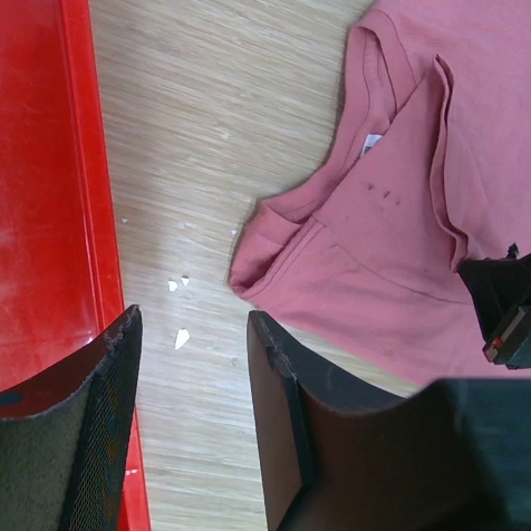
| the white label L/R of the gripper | Right. |
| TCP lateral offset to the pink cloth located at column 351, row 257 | Right 11.9 cm. |
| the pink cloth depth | 34.5 cm. |
